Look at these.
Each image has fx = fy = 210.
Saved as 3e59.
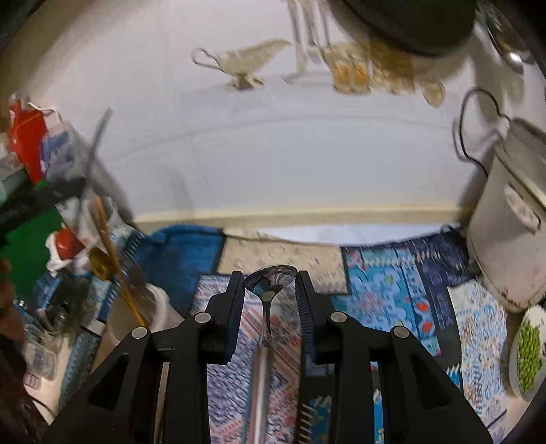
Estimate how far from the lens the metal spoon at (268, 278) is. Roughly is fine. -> Approximately 0.13 m
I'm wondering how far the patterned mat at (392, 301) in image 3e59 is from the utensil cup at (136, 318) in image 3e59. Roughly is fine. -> Approximately 0.35 m
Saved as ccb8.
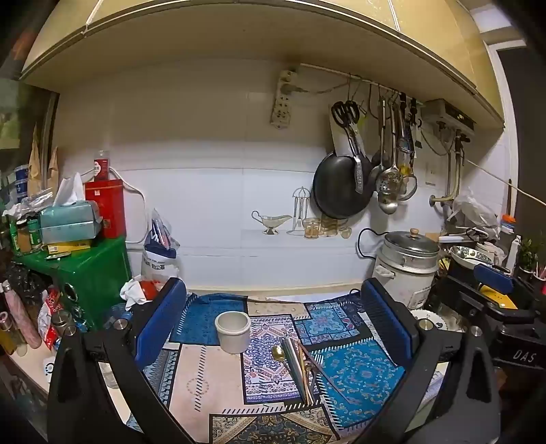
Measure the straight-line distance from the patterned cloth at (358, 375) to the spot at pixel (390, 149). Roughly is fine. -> Approximately 0.71 m
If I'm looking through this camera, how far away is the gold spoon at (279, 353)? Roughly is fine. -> Approximately 0.48 m
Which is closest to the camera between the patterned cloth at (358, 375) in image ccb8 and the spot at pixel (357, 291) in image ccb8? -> The patterned cloth at (358, 375) in image ccb8
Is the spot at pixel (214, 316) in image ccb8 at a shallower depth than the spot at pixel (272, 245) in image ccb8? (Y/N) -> Y
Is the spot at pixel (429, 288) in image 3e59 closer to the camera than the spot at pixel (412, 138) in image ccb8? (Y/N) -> Y
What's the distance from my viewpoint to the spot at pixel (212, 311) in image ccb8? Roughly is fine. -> Approximately 0.65 m
